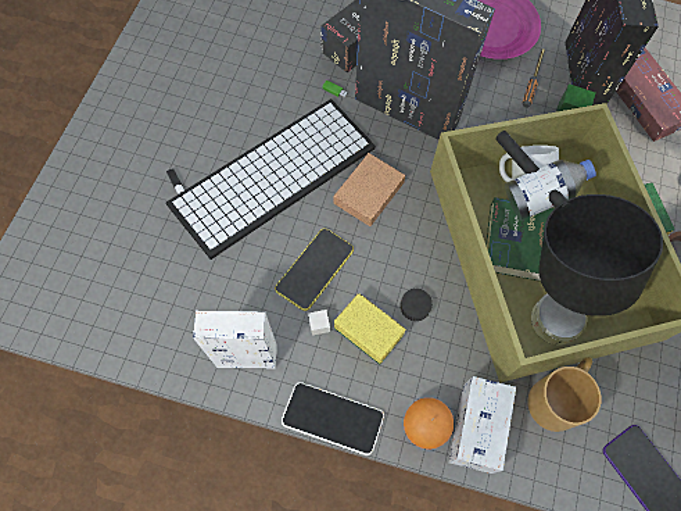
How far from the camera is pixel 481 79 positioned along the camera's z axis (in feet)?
3.848

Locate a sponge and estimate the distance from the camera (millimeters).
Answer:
(369,328), 927 millimeters

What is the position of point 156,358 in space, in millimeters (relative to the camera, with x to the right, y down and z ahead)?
(-286, 162, 946)

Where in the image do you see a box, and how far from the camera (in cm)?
(612,27), 99.7 cm

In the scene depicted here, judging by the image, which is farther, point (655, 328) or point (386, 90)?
point (386, 90)

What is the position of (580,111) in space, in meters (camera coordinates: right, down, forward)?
(0.409, -0.244, 0.999)

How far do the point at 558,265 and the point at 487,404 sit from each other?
0.229 m

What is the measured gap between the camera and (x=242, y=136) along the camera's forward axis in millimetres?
1111

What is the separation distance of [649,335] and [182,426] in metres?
1.258

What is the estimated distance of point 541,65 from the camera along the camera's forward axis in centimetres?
118.9

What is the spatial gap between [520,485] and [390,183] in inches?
21.11

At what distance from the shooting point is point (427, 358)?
37.30 inches

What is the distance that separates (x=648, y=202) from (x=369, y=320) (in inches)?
19.21

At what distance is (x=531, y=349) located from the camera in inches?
37.46

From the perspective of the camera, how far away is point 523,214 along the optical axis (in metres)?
0.946

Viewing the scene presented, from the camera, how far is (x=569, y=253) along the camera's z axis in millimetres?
962

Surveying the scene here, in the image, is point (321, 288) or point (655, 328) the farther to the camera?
point (321, 288)

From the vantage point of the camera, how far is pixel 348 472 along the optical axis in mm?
1614
